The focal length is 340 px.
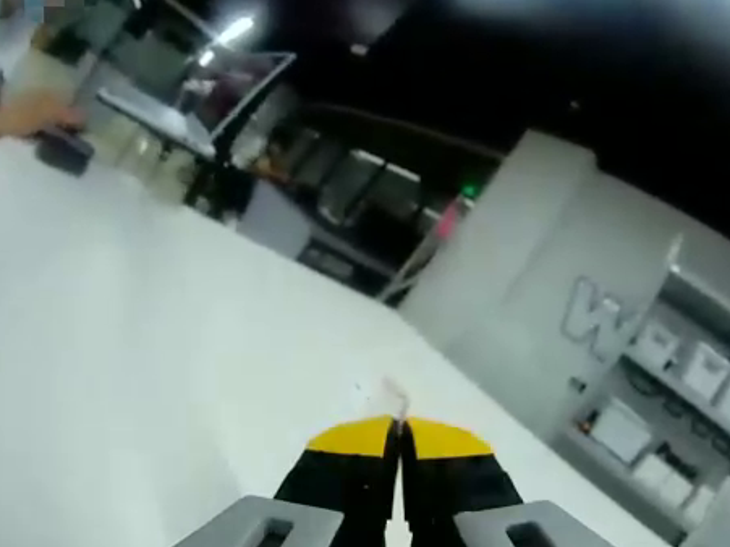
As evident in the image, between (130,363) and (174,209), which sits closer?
(130,363)

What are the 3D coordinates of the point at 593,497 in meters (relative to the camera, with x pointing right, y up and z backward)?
(0.506, -0.525, -0.530)

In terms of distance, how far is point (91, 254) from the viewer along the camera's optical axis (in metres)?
0.28

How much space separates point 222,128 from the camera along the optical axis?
557 mm

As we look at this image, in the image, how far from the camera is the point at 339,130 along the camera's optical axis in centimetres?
405.8

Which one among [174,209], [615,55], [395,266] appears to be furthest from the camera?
[395,266]

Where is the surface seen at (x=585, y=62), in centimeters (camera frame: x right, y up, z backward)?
(151.7, 147.3, -169.7)

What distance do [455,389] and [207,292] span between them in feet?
1.97

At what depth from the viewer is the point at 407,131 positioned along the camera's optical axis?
3660 mm

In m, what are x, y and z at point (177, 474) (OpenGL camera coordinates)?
(-0.119, -0.127, -0.165)

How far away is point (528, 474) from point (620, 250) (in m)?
2.38

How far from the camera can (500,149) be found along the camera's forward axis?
294.7 cm

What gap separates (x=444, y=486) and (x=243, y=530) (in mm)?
44

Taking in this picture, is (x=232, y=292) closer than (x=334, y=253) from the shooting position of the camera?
Yes

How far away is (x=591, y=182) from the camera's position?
2391 millimetres

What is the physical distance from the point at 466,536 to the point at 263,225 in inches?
103.14

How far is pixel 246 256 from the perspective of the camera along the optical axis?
656 mm

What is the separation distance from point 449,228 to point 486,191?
18.60 inches

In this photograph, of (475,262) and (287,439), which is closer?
(287,439)

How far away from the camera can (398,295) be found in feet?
9.50

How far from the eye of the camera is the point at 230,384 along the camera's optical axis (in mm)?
290

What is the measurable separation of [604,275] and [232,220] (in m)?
3.07

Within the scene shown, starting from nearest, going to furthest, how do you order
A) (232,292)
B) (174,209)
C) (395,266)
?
(232,292) → (174,209) → (395,266)
